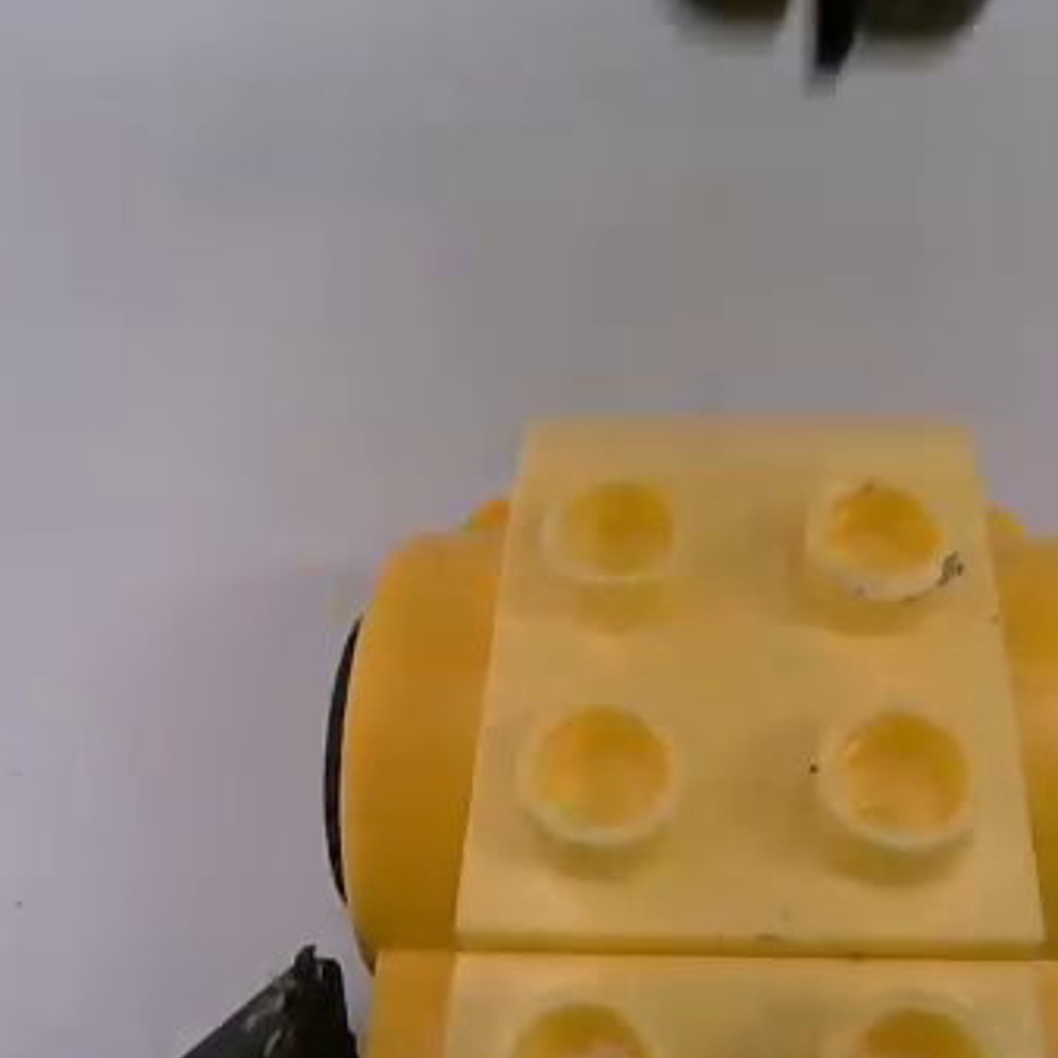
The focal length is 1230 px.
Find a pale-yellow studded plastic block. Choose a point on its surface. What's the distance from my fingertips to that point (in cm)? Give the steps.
Where the fingertips would meet: pixel (706, 1031), depth: about 9.5 cm
Pale-yellow studded plastic block: pixel (746, 734), depth: about 7.3 cm
Ahead = object depth - fingertip depth = 7.3 - 9.5 = -2.2 cm
Right of the fingertips: about 0.2 cm
Down from the fingertips: about -2.6 cm
Total distance = sqrt(ahead^2 + right^2 + down^2) = sqrt((-2.2)^2 + 0.2^2 + (-2.6)^2) = 3.4 cm
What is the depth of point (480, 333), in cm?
14.9
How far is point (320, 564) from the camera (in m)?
0.130
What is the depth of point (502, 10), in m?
0.186
